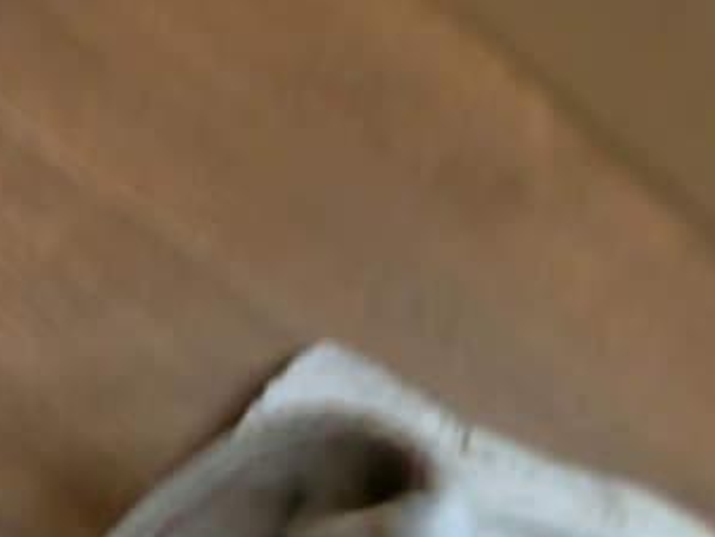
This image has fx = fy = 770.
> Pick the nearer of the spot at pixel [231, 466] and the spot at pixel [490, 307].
spot at pixel [231, 466]
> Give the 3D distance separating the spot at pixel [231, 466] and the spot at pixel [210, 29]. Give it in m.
0.172
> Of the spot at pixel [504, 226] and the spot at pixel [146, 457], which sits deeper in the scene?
spot at pixel [504, 226]
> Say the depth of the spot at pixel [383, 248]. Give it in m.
0.294
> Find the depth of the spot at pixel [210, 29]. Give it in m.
0.312
